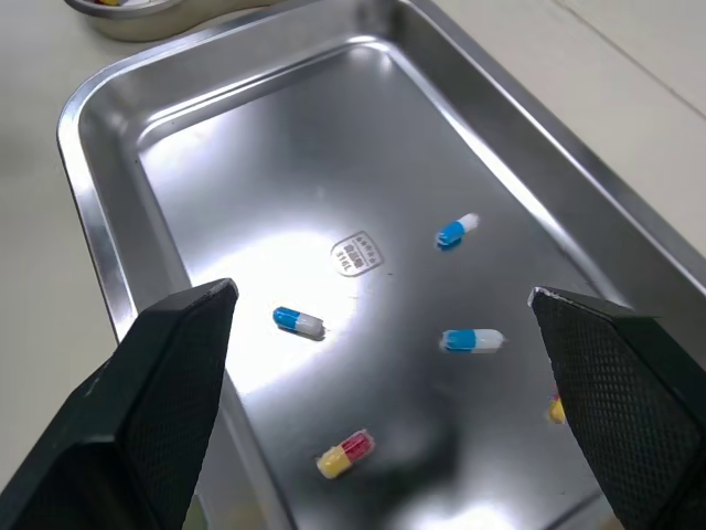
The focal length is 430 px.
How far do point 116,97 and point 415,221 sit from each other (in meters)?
0.173

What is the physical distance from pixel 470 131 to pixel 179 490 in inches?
8.81

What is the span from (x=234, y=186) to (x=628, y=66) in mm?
250

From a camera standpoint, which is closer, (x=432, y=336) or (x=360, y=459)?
(x=360, y=459)

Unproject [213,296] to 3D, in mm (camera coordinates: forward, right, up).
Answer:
(88, -29, -6)

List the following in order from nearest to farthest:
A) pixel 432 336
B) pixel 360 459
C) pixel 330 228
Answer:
pixel 360 459 < pixel 432 336 < pixel 330 228

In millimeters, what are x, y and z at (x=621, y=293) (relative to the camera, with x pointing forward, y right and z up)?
(190, 119, -12)

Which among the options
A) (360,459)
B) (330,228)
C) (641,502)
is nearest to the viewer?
(641,502)

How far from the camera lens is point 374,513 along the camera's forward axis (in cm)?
15.5

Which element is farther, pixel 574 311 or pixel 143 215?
pixel 143 215

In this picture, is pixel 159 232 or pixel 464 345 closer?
pixel 464 345

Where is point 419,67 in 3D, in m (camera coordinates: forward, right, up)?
(0.259, 0.039, 0.120)

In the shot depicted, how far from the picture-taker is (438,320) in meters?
0.189

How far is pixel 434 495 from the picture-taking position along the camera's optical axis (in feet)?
0.519

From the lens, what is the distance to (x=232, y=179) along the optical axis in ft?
0.744

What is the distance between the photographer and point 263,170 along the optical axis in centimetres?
22.9

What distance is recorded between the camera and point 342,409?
0.566ft

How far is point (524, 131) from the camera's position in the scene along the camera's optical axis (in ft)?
0.717

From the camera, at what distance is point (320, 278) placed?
19.9 cm

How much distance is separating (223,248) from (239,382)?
0.215ft

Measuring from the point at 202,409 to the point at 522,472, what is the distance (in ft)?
0.439

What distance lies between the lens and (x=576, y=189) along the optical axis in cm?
20.1

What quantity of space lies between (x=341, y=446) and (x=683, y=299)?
0.149 m
